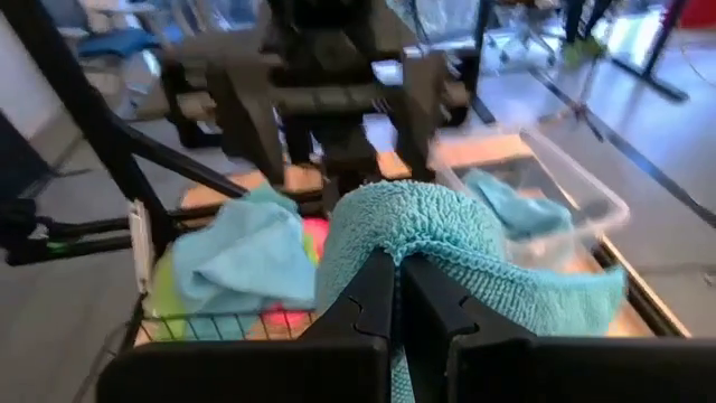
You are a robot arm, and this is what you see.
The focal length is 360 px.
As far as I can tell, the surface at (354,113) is 8.7 inches from the camera.
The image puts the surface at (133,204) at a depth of 23.9 inches.
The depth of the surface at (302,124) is 9.0 inches.
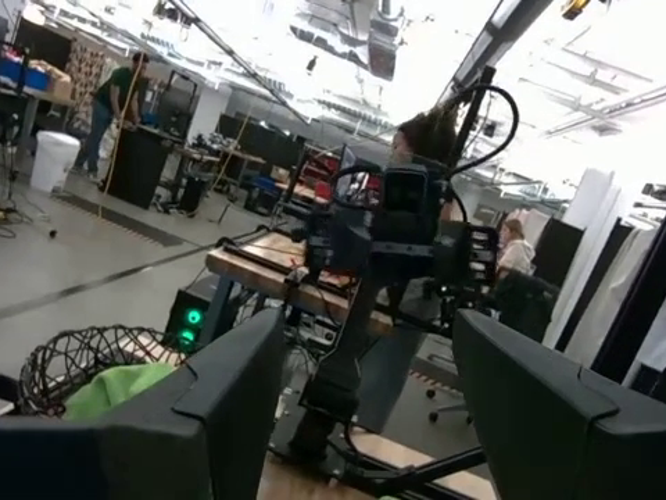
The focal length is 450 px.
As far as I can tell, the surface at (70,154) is 193.5 inches from the camera.
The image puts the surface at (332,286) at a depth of 74.3 inches.
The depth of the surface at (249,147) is 232.1 inches.
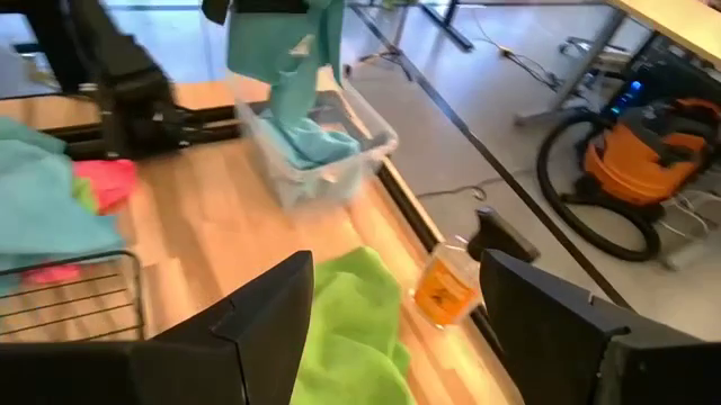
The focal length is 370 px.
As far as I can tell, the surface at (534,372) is 3.1 inches from the camera.
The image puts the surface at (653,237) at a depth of 80.6 inches.
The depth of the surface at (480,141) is 92.7 inches.
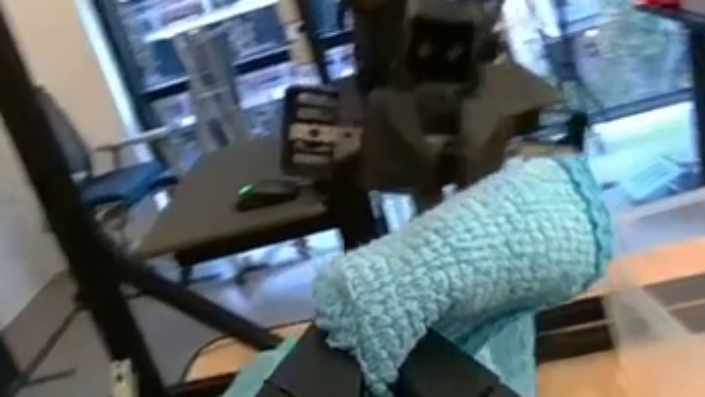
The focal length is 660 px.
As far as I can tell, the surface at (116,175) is 136.8 inches from the camera.
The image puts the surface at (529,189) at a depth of 4.0 inches.
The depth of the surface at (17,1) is 133.9 inches.
